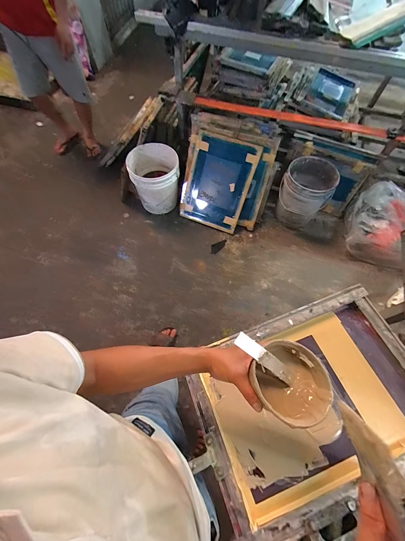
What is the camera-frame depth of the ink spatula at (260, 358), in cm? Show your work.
Edges: (237, 336), (291, 380)
Real size across the view: about 10.9 cm
Apparent size = sqrt((291 - 237)^2 + (380 - 336)^2) = 70 px
Focal length: about 230 px
Depth = focal length * real size / apparent size = 230 * 10.9 / 70 = 35.8 cm
